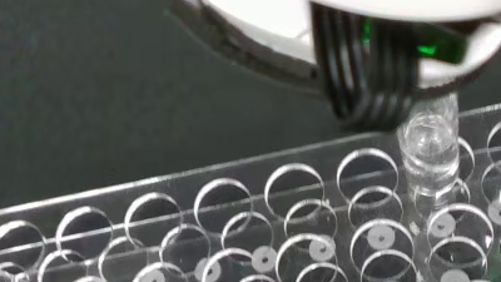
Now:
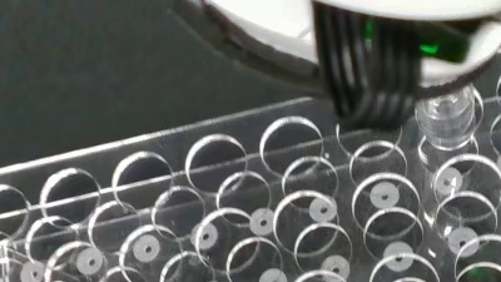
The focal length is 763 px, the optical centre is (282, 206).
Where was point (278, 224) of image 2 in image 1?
[280, 264]
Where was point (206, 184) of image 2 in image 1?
[212, 224]
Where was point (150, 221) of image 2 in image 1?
[158, 258]
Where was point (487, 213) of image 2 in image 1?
[478, 259]
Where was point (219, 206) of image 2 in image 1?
[224, 245]
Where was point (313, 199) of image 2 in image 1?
[313, 241]
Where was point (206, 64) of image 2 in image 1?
[213, 107]
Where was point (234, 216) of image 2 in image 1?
[238, 255]
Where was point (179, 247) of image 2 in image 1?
out of view
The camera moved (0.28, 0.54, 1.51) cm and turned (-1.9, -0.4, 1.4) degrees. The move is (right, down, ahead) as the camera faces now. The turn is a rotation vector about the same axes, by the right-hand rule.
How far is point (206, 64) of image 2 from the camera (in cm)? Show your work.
In image 1: (213, 107)
Lens distortion: small
Corrected for the turn = (213, 107) rotated by (1.9, 0.4, -1.4) degrees = (215, 83)
Shift in y = 83 - 64 = 19 px
Pixels from centre = 83 - 206 = -123 px
Depth = (focal length * move down - pixels from centre * move ahead) / shift = (763 * 0.54 - (-123) * 1.51) / 19 = (412.02 - (-185.73)) / 19 = 597.75 / 19 = 31.5 cm
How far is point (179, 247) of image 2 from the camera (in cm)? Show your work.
In image 1: out of view, so can't triangulate
Depth ~ 29.1 cm
